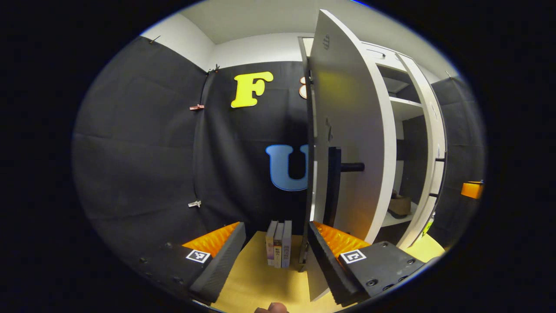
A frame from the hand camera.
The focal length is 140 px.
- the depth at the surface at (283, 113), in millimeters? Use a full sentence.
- Measured from the camera, the surface at (283, 113) is 836 millimeters away.
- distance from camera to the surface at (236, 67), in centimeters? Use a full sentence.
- The z-distance from the camera to the surface at (236, 67) is 83.7 centimeters.
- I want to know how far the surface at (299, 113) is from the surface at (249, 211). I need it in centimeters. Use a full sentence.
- A string stretched from the surface at (299, 113) to the surface at (249, 211) would measure 79.9 centimeters.
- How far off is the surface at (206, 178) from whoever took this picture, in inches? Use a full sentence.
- The z-distance from the camera to the surface at (206, 178) is 33.2 inches.
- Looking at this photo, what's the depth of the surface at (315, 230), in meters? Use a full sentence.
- The surface at (315, 230) has a depth from the camera of 0.119 meters.
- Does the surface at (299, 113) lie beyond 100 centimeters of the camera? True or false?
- False.
